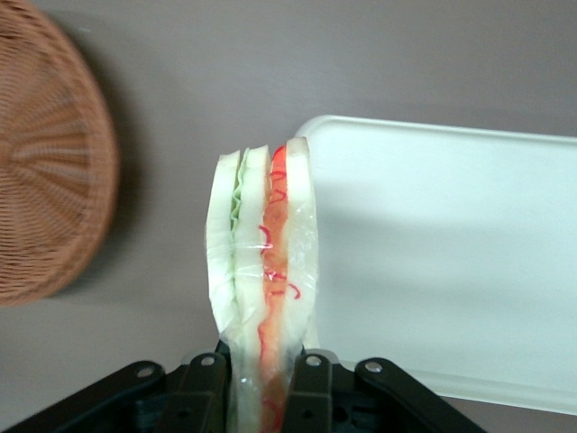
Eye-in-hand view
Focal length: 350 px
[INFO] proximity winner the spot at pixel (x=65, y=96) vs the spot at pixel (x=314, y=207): The spot at pixel (x=314, y=207)
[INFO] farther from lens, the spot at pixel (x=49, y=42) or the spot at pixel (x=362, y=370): The spot at pixel (x=49, y=42)
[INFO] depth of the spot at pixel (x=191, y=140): 0.340m
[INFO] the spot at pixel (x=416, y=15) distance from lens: 0.301m
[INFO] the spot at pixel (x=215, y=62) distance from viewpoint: 0.325m
